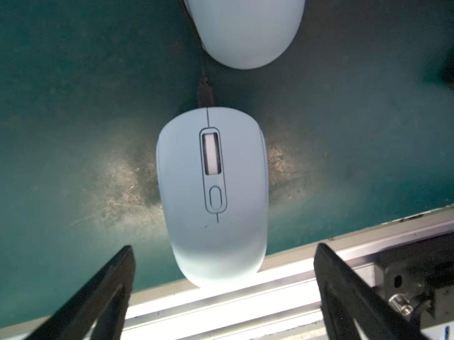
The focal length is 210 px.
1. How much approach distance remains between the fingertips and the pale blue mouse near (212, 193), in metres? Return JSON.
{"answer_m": 0.02}
